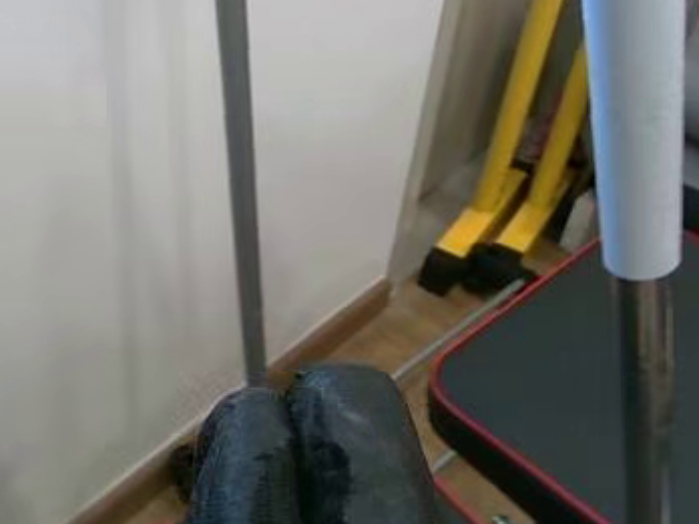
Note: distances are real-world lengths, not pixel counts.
**Question:** Distance from the point at (507, 161) to the point at (151, 93)? Tell me briefly.
**Answer:** About 662 mm, straight-line.

**Question:** If you measured from the camera, how much farther would the point at (234, 173) be than the point at (260, 410)? Answer in a sentence.
**Answer:** Depth difference is 520 mm.

**Question:** Camera-to-point at (354, 522) range? Answer in a sentence.
**Answer:** It's roughly 69 mm from the lens.

**Question:** What's the depth to the point at (284, 350)? Answer in a sentence.
**Answer:** It's 1011 mm away.

**Question:** Check which of the point at (507, 161) and the point at (151, 93) is farther from the camera. Answer in a sentence.
**Answer:** The point at (507, 161) is more distant.

**Question:** Please give distance of the point at (234, 173) from the point at (260, 410). Tell me briefly.
**Answer:** Just about 532 mm.

**Question:** How far is the point at (121, 348) from me, looking through this camera? Tell me briefly.
**Answer:** 772 mm from the camera.

**Question:** Length of the straight line joining the point at (354, 522) and the point at (284, 350)? Tell me briefly.
**Answer:** Close to 949 mm.

